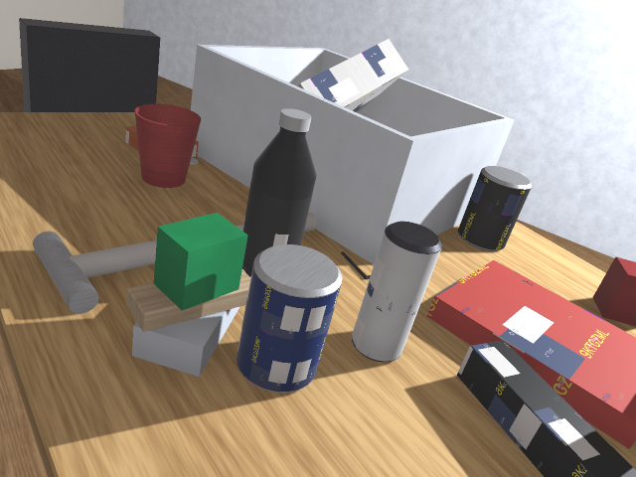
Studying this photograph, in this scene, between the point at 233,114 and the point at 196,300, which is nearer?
the point at 196,300

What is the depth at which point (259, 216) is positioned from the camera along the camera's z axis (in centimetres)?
53.5

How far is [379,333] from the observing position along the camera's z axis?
498 millimetres

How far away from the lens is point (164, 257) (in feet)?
1.442

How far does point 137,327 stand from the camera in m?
0.441

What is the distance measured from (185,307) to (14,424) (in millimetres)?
1245

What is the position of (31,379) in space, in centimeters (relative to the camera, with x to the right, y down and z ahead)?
(-22.5, 11.0, 41.3)

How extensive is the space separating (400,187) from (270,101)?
23.0 centimetres

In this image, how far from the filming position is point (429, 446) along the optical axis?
1.442ft

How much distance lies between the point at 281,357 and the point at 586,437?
0.257 metres

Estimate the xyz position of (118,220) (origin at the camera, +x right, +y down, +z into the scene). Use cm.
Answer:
(-24.3, -2.2, 64.3)

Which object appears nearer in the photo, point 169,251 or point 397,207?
point 169,251

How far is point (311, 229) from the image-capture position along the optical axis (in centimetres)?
71.0

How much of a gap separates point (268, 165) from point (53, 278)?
0.760 ft

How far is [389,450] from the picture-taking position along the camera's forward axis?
427 millimetres

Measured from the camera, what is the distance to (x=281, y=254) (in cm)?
44.1

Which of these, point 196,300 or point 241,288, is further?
point 241,288
